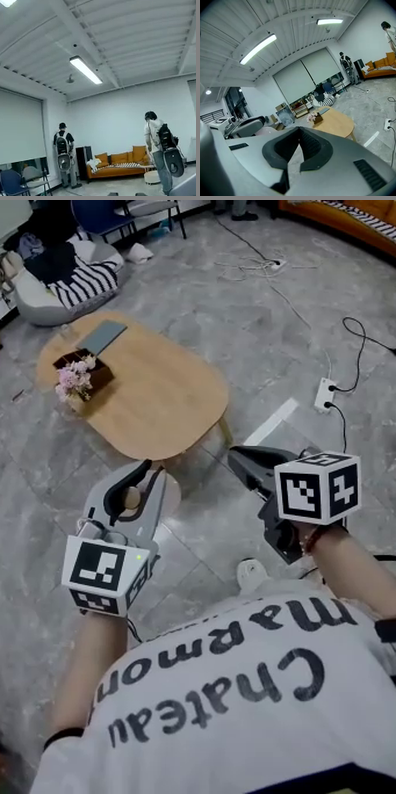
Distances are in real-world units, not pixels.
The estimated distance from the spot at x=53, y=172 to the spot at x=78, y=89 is 2.70 meters.
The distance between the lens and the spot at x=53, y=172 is 3.25 meters.
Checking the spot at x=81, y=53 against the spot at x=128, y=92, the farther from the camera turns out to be the spot at x=128, y=92.
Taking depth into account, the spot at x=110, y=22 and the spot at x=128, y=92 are 2.38 meters apart.
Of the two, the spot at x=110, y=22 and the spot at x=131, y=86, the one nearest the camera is the spot at x=110, y=22.
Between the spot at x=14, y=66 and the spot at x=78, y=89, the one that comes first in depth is the spot at x=14, y=66.
